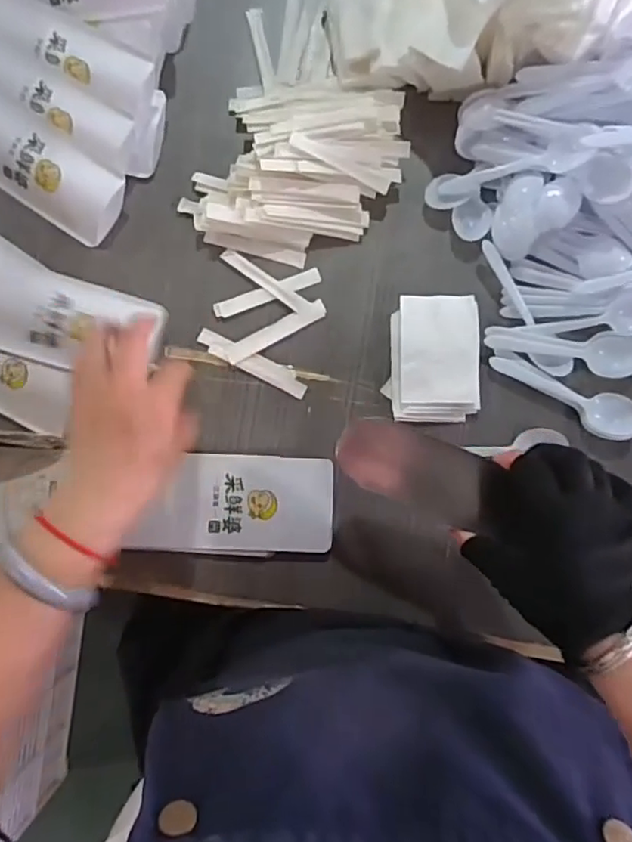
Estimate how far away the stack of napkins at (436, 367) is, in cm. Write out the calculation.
Edge pixels: (430, 296), (430, 423)
True size ≈ 11.0 cm
Size in pixels = 423 - 296 = 127 px
Focal length ≈ 590 px
Distance = focal length * true size / size in pixels = 590 * 11.0 / 127 = 51.1 cm
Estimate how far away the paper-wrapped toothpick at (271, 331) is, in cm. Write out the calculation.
Edge pixels: (226, 359), (324, 306)
True size ≈ 9.9 cm
Size in pixels = sqrt((324 - 226)^2 + (359 - 306)^2) = 111 px
Distance = focal length * true size / size in pixels = 590 * 9.9 / 111 = 52.6 cm
